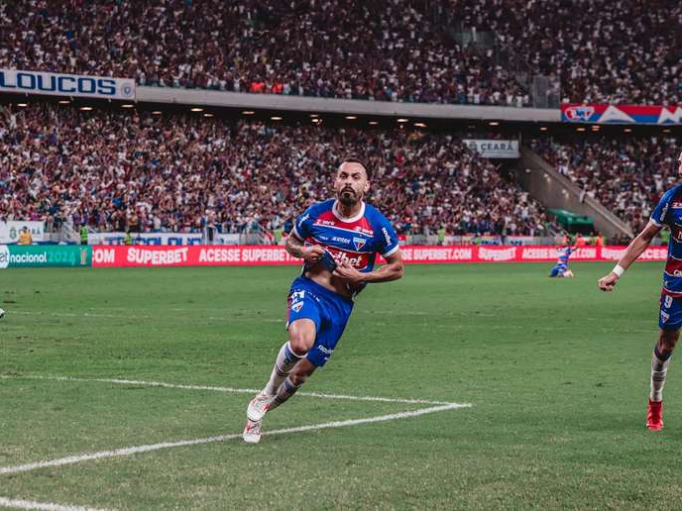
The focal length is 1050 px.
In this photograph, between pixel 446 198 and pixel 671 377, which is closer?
pixel 671 377

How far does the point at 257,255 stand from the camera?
4977cm

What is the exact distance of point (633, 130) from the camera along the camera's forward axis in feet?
252

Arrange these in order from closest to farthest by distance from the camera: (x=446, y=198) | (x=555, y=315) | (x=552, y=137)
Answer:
(x=555, y=315)
(x=446, y=198)
(x=552, y=137)

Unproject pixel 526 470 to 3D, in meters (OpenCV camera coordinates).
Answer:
(1.24, 1.44, 7.04)

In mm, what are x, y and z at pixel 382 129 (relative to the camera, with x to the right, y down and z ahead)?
(2663, -8178, 68099)

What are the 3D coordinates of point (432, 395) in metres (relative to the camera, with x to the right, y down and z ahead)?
(0.94, 1.44, 10.77)

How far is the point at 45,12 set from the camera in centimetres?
5427

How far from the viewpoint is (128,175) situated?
2059 inches

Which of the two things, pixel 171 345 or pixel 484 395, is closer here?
pixel 484 395

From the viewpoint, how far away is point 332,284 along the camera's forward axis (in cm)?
858

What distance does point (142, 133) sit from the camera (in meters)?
56.2

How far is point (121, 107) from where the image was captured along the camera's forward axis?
187 feet

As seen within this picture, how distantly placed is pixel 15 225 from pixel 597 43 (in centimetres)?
4562

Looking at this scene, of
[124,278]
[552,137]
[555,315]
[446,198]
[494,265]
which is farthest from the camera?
[552,137]

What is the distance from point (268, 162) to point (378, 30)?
44.0ft

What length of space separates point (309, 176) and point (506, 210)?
13.6 m

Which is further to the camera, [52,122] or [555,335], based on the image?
[52,122]

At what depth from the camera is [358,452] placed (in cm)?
768

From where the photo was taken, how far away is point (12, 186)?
47608 millimetres

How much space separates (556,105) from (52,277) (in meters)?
44.0

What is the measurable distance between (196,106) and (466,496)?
5363cm

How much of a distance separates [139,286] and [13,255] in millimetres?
13371
